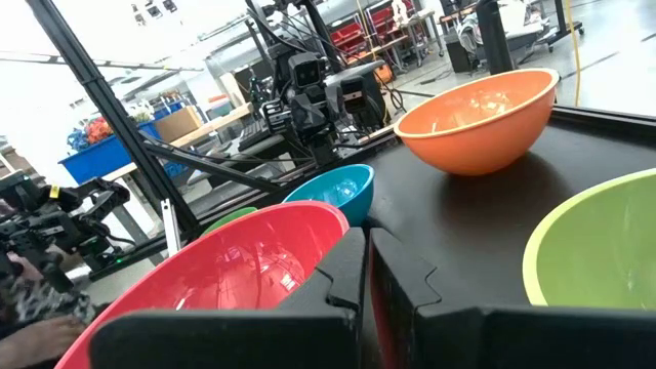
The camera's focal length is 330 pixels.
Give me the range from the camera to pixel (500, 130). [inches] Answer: 14.1 in.
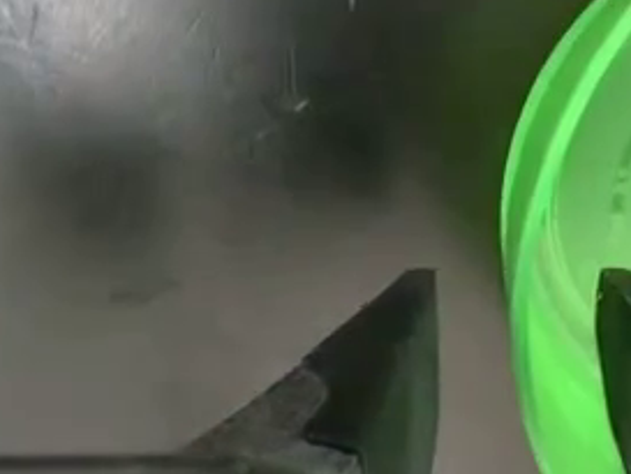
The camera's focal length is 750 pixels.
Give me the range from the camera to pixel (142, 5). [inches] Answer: 4.3 in.
